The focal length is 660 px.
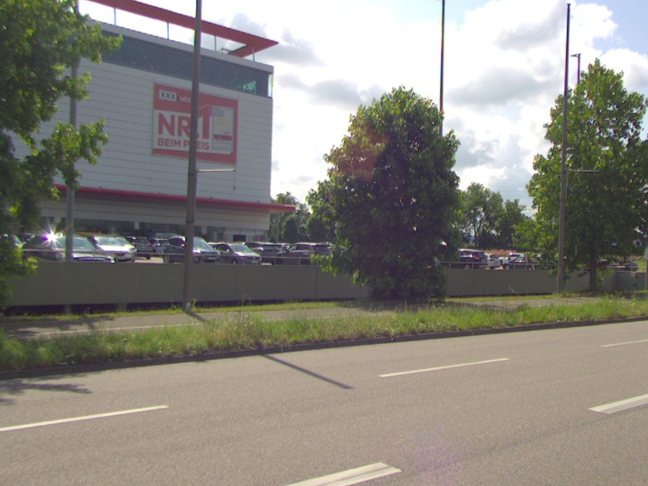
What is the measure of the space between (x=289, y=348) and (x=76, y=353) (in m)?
3.47

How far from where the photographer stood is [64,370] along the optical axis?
8.94m

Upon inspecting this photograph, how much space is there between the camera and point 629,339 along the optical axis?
1324cm

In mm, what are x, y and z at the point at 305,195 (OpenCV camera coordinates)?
(-569, -1436, 20953)

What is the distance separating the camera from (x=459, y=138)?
69.8ft

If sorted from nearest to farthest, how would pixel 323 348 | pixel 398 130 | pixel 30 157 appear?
pixel 323 348 < pixel 30 157 < pixel 398 130

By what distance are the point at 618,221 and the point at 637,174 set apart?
3.11 meters

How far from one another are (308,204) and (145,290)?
6.03 metres

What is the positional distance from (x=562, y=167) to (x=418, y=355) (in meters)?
19.8

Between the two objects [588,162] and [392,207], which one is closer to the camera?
[392,207]

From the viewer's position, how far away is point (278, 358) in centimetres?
1021

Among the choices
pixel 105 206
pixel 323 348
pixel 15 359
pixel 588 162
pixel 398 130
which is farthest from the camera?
pixel 105 206

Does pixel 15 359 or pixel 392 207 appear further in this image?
pixel 392 207

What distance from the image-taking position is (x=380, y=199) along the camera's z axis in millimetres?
20826

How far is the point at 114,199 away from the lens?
75.1 m

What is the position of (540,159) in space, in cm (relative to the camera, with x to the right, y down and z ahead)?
(948, -352, 2858)

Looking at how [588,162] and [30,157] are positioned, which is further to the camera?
[588,162]

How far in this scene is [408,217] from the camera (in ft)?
64.1

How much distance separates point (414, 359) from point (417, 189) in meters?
10.2

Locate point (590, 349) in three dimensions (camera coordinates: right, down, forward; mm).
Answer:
(4755, 1828, 11559)

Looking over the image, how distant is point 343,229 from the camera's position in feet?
70.9

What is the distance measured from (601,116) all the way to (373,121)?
12.7 metres

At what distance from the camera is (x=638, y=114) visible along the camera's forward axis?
29.2 m
